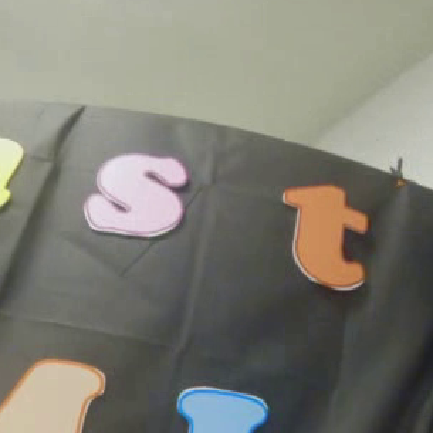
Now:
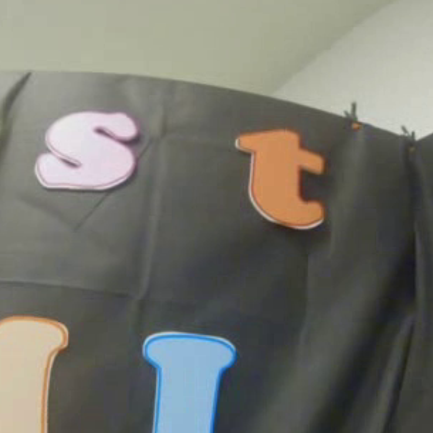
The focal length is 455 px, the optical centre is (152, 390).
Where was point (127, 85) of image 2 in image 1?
[179, 129]
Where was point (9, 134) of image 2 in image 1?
[60, 170]
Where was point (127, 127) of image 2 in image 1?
[177, 173]
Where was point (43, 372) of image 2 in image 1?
[77, 417]
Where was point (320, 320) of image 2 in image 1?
[352, 380]
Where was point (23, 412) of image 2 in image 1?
out of view
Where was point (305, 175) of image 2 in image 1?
[349, 234]
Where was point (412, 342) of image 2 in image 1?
out of view
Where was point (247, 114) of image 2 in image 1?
[295, 167]
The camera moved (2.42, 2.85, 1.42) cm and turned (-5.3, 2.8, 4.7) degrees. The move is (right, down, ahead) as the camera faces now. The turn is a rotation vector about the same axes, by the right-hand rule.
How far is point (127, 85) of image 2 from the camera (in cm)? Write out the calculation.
Same point in image 1: (179, 129)
Lens distortion: too large to triangulate
Depth by eye ~ 92.3 cm
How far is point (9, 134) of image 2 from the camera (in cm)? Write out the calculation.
Same point in image 1: (60, 170)
Lens distortion: too large to triangulate
Depth by eye ~ 88.6 cm
